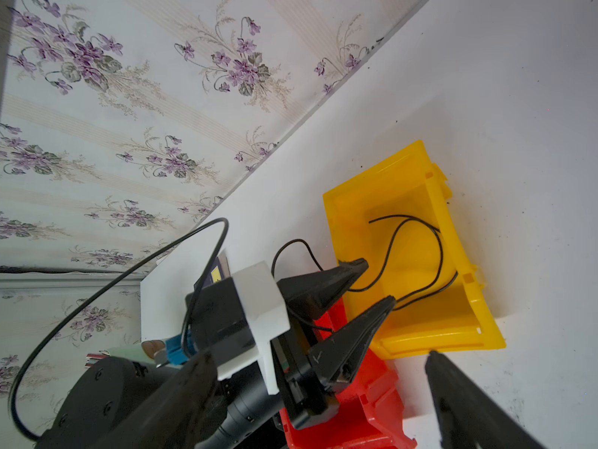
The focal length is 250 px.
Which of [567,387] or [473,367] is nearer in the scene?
[567,387]

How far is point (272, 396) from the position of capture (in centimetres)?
20.0

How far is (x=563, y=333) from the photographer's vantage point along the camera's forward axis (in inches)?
7.92

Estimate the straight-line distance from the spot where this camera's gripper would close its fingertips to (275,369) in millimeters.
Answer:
105

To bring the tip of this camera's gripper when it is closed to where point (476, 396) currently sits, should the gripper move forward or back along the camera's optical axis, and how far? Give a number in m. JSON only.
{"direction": "back", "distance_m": 0.027}

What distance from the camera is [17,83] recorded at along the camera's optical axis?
1.148ft

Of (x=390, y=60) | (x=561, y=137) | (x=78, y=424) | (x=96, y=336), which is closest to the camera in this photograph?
(x=78, y=424)

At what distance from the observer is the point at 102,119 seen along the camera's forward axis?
1.359ft

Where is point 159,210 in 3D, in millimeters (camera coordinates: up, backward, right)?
(33, -626, -331)

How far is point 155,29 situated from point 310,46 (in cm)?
20.8

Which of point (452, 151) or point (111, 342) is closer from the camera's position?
point (452, 151)

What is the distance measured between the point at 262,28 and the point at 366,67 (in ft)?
0.517

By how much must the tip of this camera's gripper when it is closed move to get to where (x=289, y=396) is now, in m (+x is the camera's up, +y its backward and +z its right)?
(-0.062, -0.083, -0.013)

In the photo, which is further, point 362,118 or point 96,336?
point 96,336

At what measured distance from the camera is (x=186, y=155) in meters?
0.508

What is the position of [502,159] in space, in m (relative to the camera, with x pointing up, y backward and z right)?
(0.062, -0.246, 0.211)

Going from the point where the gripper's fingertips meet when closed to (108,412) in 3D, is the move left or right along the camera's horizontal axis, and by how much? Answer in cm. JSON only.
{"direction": "left", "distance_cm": 11.4}

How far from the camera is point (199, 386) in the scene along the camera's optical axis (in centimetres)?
9.0

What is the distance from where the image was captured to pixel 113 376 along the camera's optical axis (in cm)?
15.9

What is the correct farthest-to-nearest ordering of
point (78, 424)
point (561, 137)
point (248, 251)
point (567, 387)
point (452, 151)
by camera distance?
point (248, 251)
point (452, 151)
point (561, 137)
point (567, 387)
point (78, 424)

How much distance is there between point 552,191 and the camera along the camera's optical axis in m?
0.217

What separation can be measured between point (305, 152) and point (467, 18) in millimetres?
267

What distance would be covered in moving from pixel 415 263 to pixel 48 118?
21.76 inches

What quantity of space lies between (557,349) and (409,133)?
25.2cm

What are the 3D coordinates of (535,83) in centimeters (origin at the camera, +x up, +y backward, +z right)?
(13.2, -23.6, 23.8)

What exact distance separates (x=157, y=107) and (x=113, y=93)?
5.5 cm

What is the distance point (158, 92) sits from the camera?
1.303ft
